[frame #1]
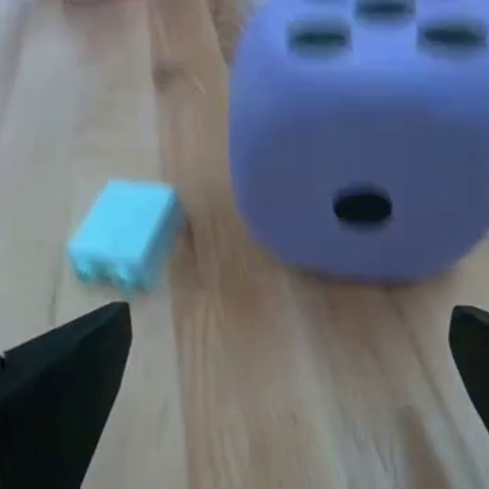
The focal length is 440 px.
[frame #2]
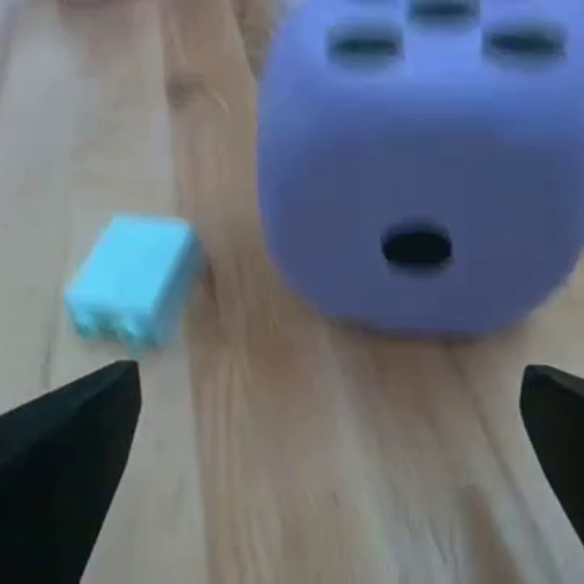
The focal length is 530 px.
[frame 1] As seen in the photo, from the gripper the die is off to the right.
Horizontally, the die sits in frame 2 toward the right.
